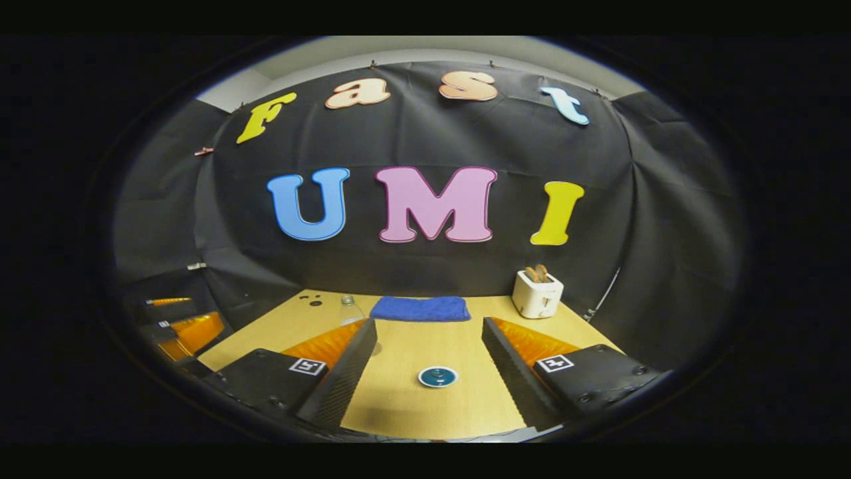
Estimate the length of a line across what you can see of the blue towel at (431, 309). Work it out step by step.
Actual span ≈ 37.7 cm
Edges: (372, 309), (467, 309)
Apparent span = 467 − 372 = 95 px
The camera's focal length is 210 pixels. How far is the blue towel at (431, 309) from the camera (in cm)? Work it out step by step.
Distance = focal length × actual span ÷ apparent span = 210 × 37.7 ÷ 95 = 83.3 cm
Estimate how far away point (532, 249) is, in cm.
75.8
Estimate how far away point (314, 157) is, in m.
0.666
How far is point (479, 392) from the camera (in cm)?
37.7
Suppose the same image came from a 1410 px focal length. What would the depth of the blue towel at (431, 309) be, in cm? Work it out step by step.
Distance = focal length × actual span ÷ apparent span = 1410 × 37.7 ÷ 95 = 559.5 cm
